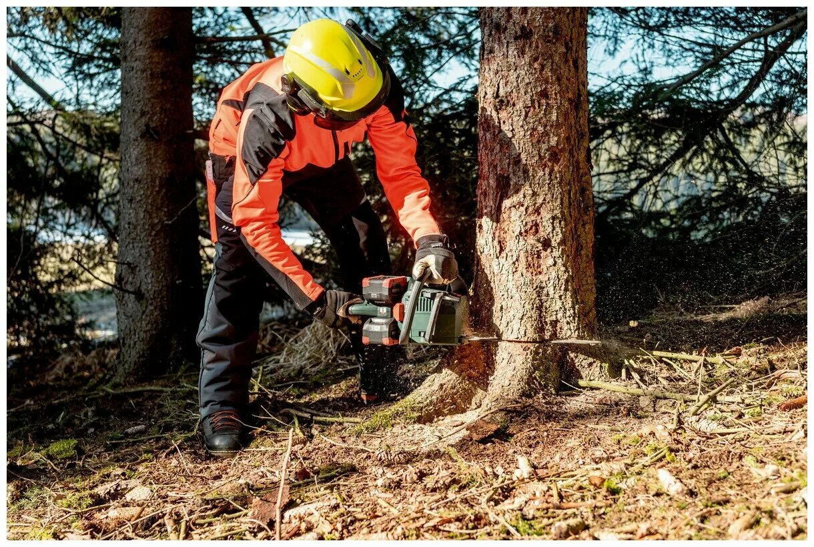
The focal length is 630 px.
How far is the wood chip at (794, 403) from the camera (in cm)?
273.6
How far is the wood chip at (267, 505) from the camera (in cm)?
252.7
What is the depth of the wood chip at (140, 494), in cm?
279.3
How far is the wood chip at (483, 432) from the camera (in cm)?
288.5
